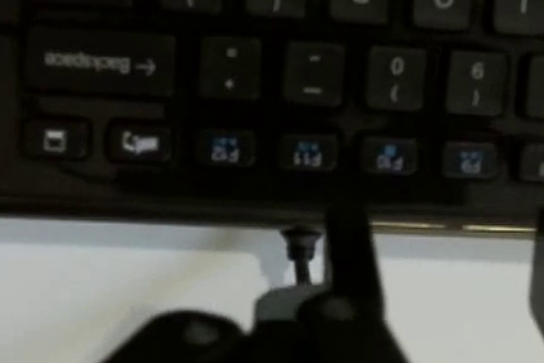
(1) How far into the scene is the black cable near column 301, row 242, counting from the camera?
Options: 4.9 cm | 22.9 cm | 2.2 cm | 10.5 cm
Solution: 22.9 cm
